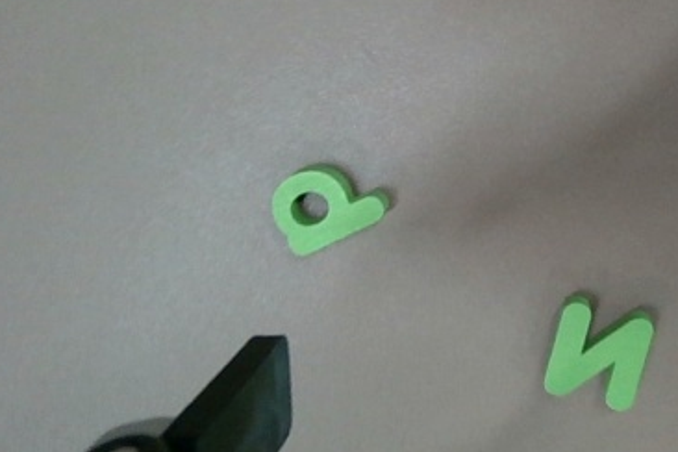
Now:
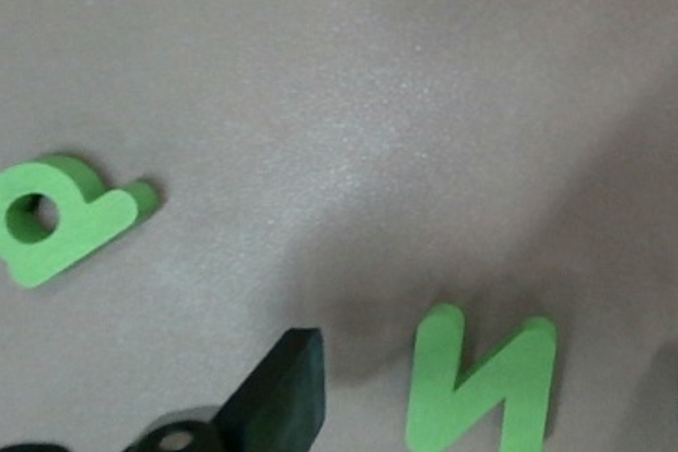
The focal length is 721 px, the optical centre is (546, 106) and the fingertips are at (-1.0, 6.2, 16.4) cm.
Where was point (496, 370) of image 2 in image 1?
[611, 342]
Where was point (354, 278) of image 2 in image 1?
[519, 272]
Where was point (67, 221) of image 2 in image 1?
[333, 213]
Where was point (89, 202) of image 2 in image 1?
[351, 203]
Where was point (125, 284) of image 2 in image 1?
[364, 260]
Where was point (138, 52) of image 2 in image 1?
[393, 103]
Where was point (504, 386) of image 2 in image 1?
[615, 353]
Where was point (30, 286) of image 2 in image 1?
[301, 254]
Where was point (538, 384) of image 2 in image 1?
[638, 354]
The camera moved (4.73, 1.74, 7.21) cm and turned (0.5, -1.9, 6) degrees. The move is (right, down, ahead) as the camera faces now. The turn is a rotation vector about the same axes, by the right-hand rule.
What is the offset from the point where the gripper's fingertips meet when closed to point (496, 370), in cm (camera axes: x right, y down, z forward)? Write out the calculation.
Match in image 1: (611, 342)
Lens distortion: small
Without the rotation = (611, 342) rotated by (-0.5, 1.9, -6) degrees = (660, 341)
Disparity in x = 660 - 496 = 164 px
Pixels from centre = 660 - 546 = 114 px
Depth = (focal length * move right - pixels from centre * move ahead) / disparity = (721 * 4.73 - 114 * 7.21) / 164 = (3410.33 - 821.94) / 164 = 2588.39 / 164 = 15.8 cm
Right of the camera = (x - centre x) * depth / focal length = (496 - 546) * 15.8 / 721 = -1.1 cm
Down from the camera = (y - centre y) * depth / focal length = (370 - 106) * 15.8 / 721 = 5.8 cm
Offset = (right, down, depth) - fingertips = (-1.1, 5.8, 15.8) - (-1.0, 6.2, 16.4) = (-0.1, -0.4, -0.6) cm
Between the fingers? yes
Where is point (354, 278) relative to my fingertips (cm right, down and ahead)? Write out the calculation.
Match in image 1: (519, 272)
Lens distortion: small
Without the rotation = (519, 272) rotated by (-0.5, 1.9, -6) degrees = (561, 279)
Disparity in x = 561 - 354 = 207 px
Pixels from centre = 561 - 546 = 15 px
Depth = (focal length * move right - pixels from centre * move ahead) / disparity = (721 * 4.73 - 15 * 7.21) / 207 = (3410.33 - 108.15) / 207 = 3302.18 / 207 = 16.0 cm
Right of the camera = (x - centre x) * depth / focal length = (354 - 546) * 16.0 / 721 = -4.3 cm
Down from the camera = (y - centre y) * depth / focal length = (278 - 106) * 16.0 / 721 = 3.8 cm
Offset = (right, down, depth) - fingertips = (-4.3, 3.8, 16.0) - (-1.0, 6.2, 16.4) = (-3.3, -2.4, -0.4) cm
Between the fingers? no
